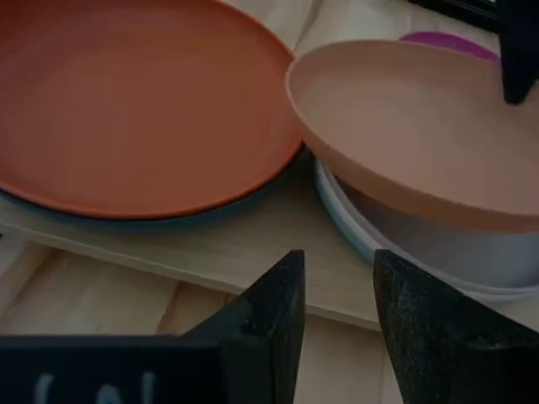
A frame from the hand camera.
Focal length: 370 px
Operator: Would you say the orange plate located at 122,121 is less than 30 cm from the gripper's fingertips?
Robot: Yes
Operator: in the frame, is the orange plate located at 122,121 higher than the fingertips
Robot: Yes
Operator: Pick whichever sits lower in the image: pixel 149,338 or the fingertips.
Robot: Pixel 149,338
